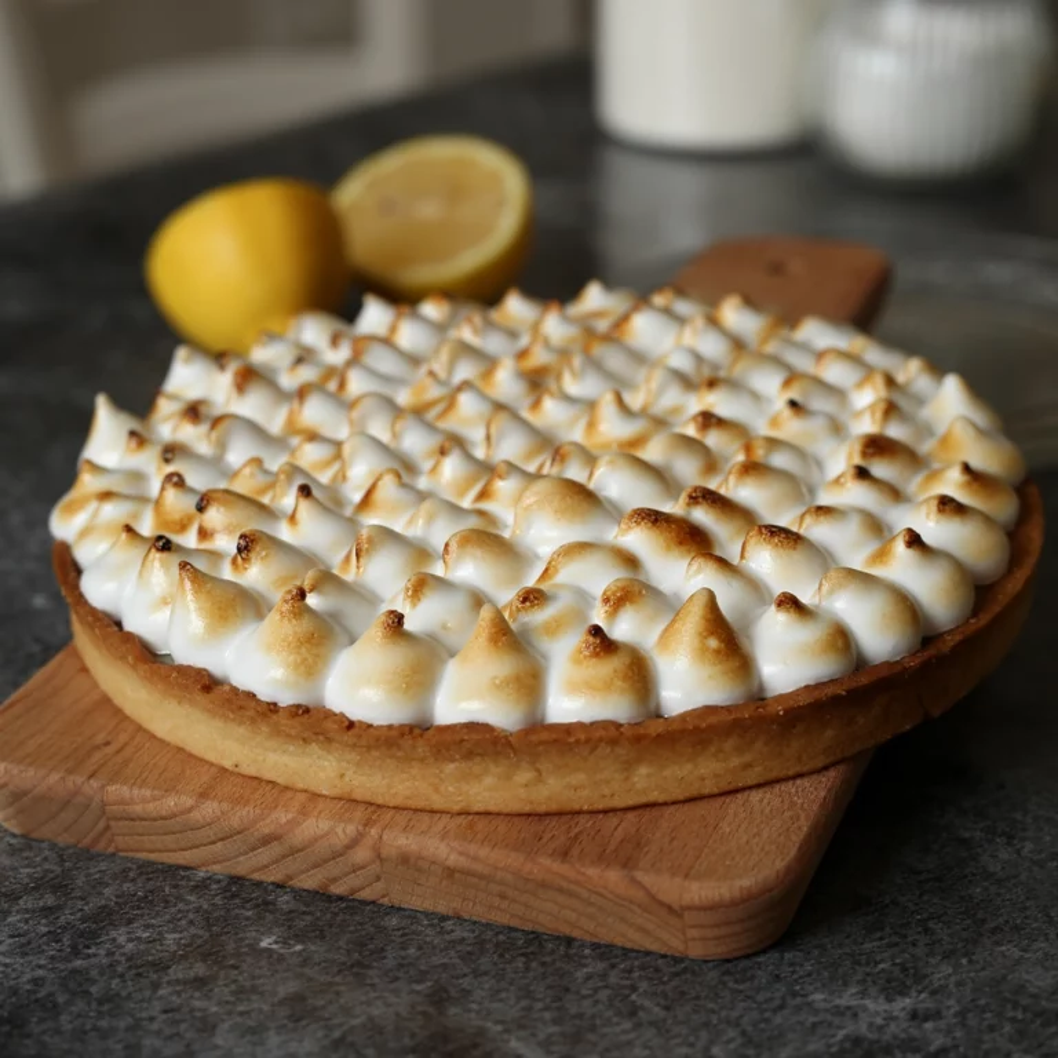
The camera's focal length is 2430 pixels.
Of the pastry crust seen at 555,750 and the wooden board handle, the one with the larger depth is the wooden board handle.
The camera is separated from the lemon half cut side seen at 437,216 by 85.3 centimetres.
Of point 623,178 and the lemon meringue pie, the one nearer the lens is the lemon meringue pie.
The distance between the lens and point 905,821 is 57.0 centimetres.
